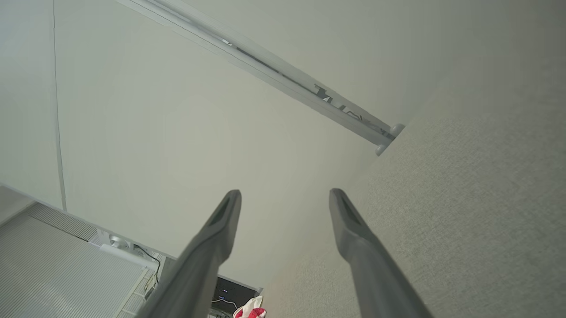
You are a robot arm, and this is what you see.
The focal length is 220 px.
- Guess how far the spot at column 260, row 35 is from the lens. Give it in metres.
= 0.539
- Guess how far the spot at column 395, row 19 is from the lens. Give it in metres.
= 0.490
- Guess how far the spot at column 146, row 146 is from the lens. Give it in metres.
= 0.701
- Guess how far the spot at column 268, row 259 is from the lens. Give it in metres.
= 0.936
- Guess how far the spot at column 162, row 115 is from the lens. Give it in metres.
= 0.645
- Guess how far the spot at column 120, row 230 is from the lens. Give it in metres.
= 0.913
